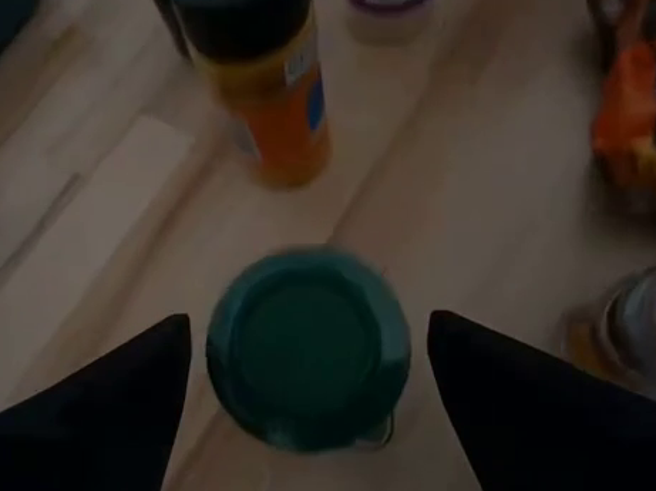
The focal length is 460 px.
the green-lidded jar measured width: 2 in
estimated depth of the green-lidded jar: 4 in
